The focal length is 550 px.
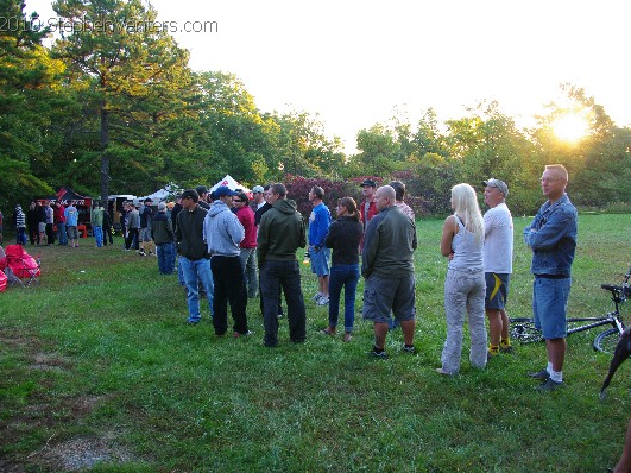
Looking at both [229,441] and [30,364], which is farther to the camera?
[30,364]

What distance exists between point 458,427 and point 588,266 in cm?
1004

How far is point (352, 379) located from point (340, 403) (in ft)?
1.96

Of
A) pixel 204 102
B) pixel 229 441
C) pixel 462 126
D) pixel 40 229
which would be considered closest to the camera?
pixel 229 441

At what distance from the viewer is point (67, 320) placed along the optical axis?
845 cm

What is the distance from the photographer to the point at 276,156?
47.1m

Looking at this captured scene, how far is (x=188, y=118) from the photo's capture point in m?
27.7

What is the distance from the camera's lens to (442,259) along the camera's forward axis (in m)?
14.9

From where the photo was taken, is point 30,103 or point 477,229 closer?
point 477,229

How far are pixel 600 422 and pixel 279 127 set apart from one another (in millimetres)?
54392

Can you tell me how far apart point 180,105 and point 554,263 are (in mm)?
24527

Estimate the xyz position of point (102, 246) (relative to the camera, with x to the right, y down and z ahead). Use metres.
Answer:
(-8.60, 0.41, 22.19)

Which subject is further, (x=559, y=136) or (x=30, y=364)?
(x=559, y=136)

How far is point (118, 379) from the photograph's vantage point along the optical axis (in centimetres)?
559

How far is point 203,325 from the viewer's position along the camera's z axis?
7946 millimetres

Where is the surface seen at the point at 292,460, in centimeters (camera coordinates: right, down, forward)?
(-16, 157, 384)

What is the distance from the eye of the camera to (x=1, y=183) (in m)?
19.2

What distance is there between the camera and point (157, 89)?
26325 millimetres

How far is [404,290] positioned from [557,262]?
67.1 inches

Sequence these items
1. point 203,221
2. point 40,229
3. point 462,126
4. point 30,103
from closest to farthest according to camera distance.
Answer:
point 203,221
point 30,103
point 40,229
point 462,126

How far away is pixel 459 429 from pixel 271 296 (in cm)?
309

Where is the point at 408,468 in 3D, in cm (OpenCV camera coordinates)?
(63, 158, 370)

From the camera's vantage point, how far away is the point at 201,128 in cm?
2820
